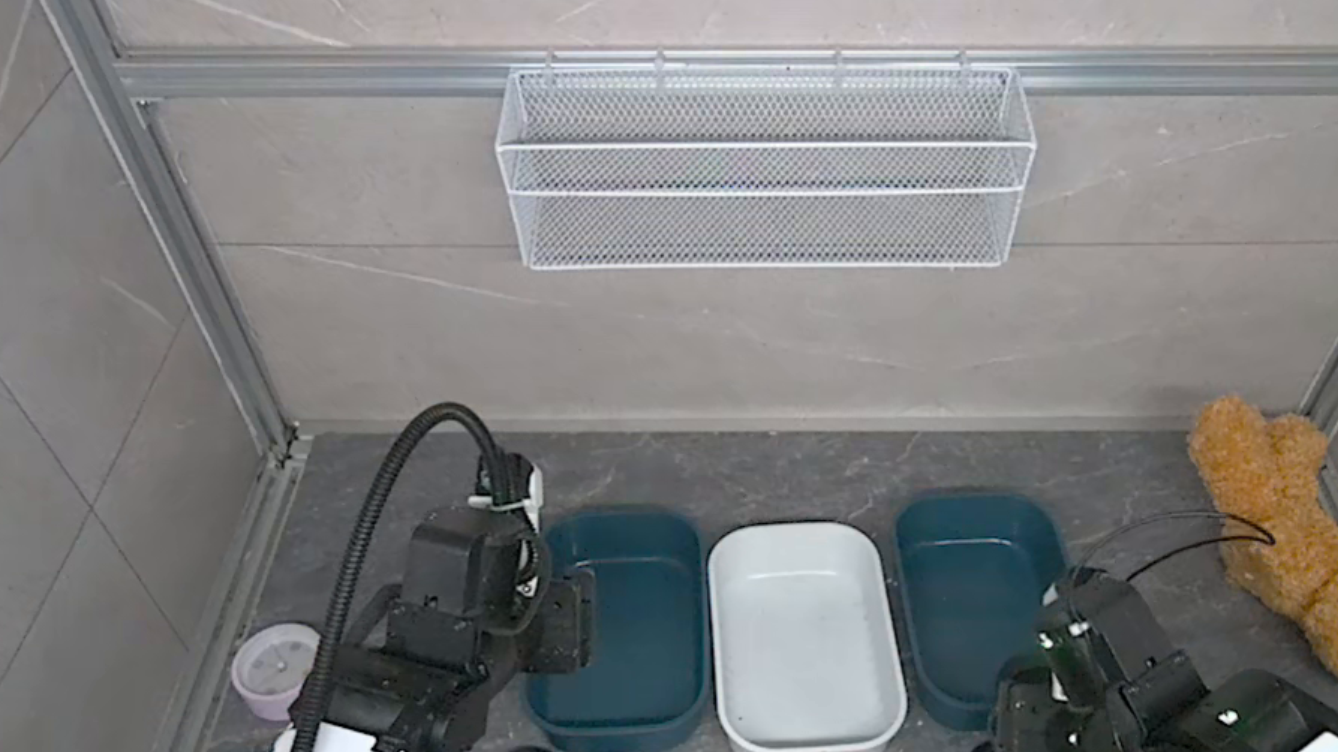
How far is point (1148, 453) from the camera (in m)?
1.225
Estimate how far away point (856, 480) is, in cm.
119.0
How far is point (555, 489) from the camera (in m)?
1.180
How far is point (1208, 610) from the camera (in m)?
1.080
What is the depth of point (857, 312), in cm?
115.6
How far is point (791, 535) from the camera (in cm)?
106.0
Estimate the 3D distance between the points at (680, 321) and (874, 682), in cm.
43.9
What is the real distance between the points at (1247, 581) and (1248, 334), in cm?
28.7
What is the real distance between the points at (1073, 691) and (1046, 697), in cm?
9.3
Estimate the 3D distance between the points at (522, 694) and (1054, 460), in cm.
64.1
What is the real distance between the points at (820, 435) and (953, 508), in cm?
22.1
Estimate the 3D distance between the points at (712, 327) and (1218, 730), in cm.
73.8
